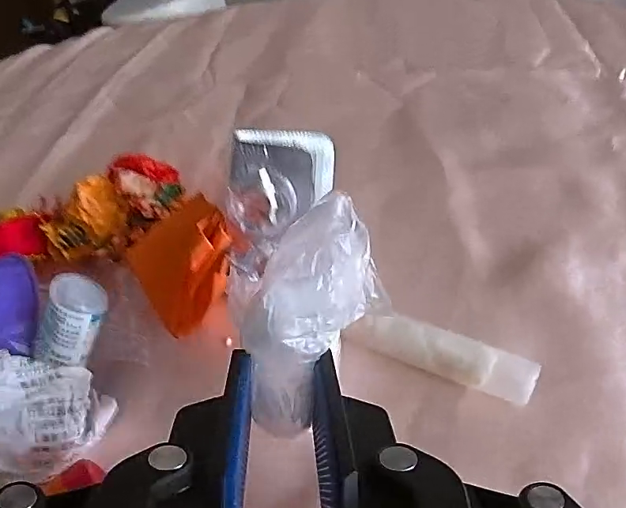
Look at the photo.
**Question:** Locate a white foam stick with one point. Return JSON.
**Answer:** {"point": [443, 353]}

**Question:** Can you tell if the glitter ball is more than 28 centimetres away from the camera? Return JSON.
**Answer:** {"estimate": null}

